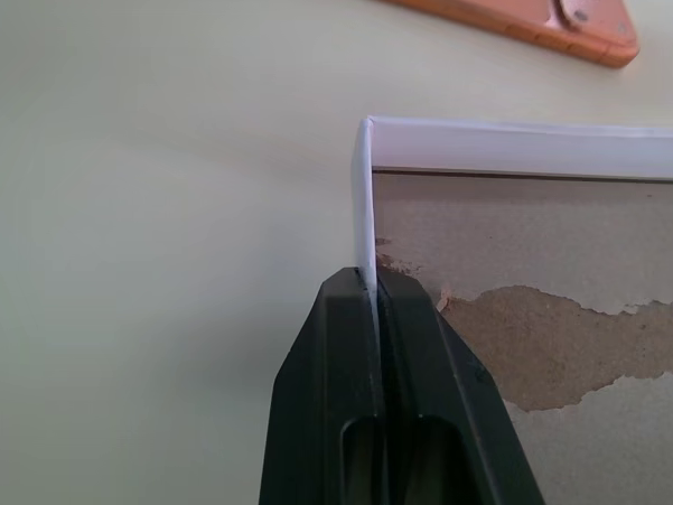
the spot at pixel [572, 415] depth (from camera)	10.0 centimetres
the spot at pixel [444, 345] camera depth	6.7 centimetres
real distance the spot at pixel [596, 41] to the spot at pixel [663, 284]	14.5 centimetres
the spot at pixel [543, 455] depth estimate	9.5 centimetres
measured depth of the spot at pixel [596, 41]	21.1 centimetres
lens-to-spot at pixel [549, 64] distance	21.3 centimetres
